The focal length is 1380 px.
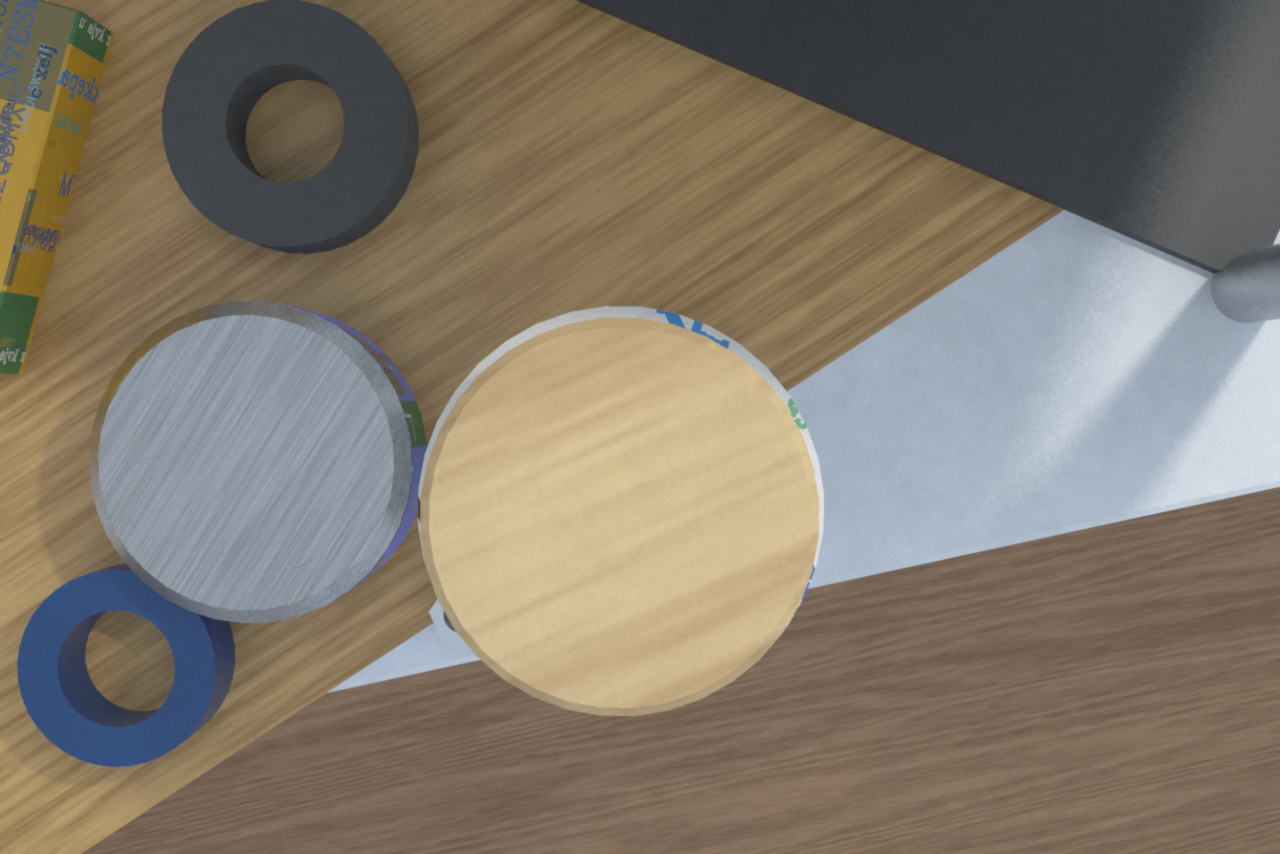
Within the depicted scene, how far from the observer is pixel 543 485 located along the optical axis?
0.262 meters

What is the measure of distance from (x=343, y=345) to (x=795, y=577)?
153mm

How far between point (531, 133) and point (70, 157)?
0.128 m

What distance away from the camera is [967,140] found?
1.268ft

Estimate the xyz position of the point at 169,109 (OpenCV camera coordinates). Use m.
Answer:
(-0.127, -0.086, 0.373)

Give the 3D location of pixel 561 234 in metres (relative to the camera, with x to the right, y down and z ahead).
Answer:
(-0.022, -0.055, 0.393)

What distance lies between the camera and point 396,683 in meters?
1.037

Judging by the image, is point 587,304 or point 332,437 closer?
point 332,437

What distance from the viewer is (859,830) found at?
1040 mm

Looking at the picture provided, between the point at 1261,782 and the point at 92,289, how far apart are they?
949 mm

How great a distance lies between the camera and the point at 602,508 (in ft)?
0.859

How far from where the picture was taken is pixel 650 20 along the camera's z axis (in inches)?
15.19

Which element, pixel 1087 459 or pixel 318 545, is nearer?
pixel 318 545

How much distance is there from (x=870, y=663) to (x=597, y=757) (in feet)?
0.712

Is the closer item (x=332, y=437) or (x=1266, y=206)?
(x=332, y=437)

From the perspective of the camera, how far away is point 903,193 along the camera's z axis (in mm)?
392

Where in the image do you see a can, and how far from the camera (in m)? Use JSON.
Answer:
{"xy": [256, 460], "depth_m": 0.359}

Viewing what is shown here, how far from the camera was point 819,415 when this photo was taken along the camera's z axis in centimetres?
39.4
